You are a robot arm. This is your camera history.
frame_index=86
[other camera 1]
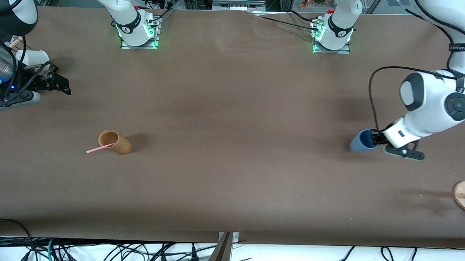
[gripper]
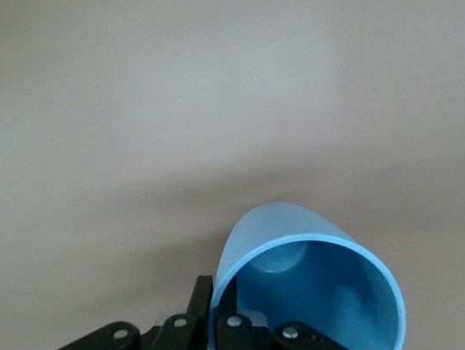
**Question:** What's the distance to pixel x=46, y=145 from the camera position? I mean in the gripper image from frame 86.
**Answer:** 30.8 centimeters.

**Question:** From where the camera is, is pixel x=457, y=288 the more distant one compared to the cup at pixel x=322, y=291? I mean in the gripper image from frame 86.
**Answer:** Yes.

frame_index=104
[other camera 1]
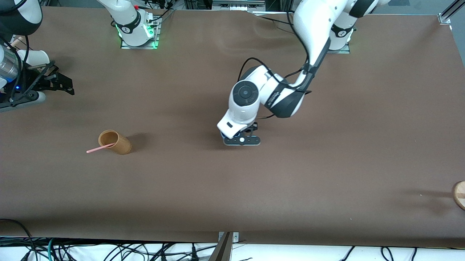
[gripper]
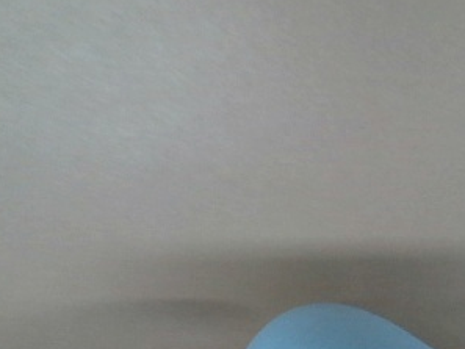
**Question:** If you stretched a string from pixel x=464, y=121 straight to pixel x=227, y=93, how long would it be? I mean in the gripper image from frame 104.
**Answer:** 10.2 centimeters.

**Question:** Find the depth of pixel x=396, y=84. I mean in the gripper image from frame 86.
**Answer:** 29.7 centimeters.

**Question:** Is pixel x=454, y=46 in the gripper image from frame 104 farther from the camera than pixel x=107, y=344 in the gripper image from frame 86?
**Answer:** Yes.

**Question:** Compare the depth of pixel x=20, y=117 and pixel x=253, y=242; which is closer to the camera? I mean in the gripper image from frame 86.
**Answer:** Pixel x=253, y=242.

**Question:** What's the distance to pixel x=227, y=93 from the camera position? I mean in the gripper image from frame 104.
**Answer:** 26.6 centimeters.

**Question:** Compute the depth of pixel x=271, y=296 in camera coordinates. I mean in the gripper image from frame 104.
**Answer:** 27.1 centimeters.

